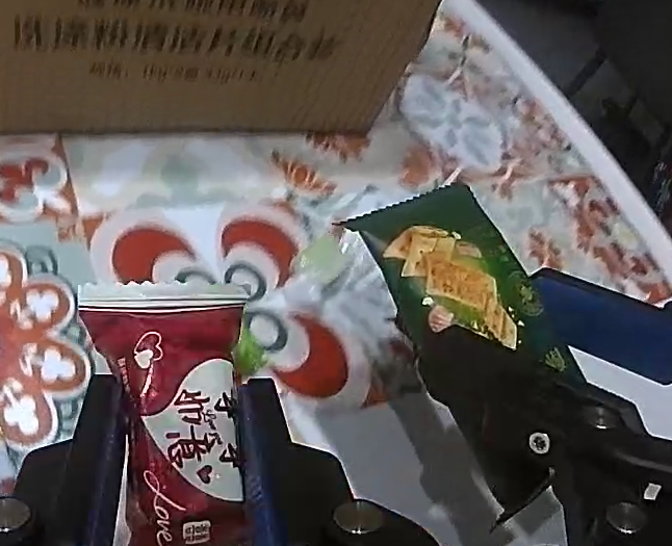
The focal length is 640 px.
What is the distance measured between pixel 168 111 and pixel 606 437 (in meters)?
0.216

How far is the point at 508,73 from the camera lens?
457 mm

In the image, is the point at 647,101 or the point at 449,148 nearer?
the point at 449,148

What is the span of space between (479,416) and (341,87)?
0.622ft

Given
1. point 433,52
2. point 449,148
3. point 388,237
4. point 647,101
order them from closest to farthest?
point 388,237
point 449,148
point 433,52
point 647,101

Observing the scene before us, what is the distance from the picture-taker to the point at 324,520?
86 mm

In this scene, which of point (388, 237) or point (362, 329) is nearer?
point (388, 237)

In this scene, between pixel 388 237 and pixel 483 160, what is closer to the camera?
pixel 388 237

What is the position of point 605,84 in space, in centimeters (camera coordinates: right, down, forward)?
(102.2, -65.2, 213.6)

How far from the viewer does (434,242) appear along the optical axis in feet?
0.556

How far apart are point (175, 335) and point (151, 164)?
15.4cm

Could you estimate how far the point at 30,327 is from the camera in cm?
19.4

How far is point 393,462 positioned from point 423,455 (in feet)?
0.045

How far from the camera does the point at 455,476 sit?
0.230 metres

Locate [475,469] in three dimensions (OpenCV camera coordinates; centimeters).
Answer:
(5.6, 7.5, 23.5)

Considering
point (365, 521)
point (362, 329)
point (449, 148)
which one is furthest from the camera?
point (449, 148)

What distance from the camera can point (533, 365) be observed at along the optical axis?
5.34 inches

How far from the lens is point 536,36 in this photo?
8.493 ft

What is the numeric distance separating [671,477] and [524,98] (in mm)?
383

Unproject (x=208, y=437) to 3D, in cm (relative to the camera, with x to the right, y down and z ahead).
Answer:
(-2.3, 3.1, 11.5)

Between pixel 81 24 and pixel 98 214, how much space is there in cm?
7.4

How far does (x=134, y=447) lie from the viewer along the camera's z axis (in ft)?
0.366

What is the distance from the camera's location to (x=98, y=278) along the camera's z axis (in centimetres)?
21.7
